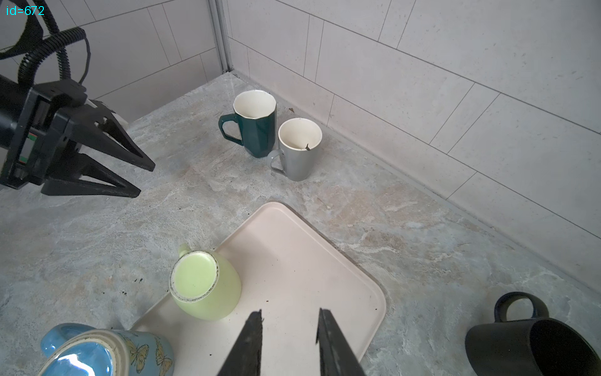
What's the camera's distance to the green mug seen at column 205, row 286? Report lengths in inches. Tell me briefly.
Around 9.8 inches.
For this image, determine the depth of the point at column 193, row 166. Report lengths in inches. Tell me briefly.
18.6 inches, roughly.
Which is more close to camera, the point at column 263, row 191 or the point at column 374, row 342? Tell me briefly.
the point at column 374, row 342
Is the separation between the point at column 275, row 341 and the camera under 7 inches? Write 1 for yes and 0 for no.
0
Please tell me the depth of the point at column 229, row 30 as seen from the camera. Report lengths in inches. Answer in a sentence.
Its depth is about 24.5 inches.
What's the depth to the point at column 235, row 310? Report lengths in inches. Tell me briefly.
Around 13.0 inches.
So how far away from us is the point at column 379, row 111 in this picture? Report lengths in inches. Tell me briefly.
Somewhere near 18.3 inches.
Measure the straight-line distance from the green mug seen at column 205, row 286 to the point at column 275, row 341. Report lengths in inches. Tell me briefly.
About 5.5 inches.
